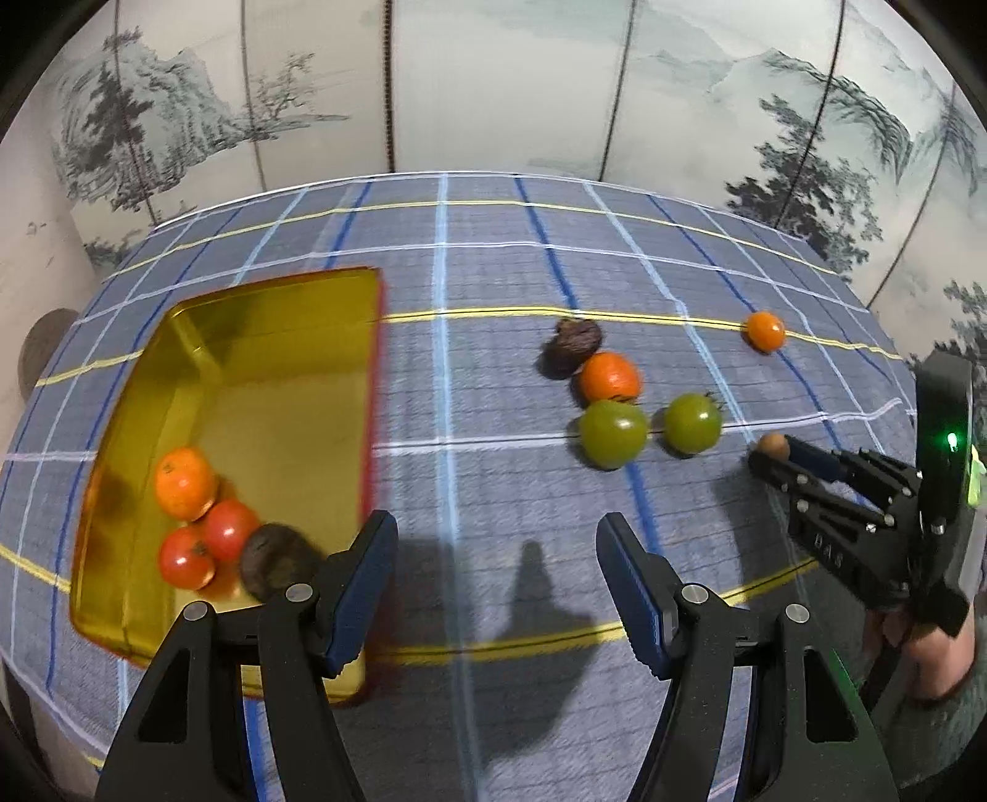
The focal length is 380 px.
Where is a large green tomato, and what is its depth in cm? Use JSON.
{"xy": [611, 427], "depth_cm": 18.3}
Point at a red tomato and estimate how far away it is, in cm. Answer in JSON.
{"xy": [231, 522], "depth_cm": 14.1}
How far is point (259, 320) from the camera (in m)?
0.23
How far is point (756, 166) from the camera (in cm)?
60.0
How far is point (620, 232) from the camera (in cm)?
38.2
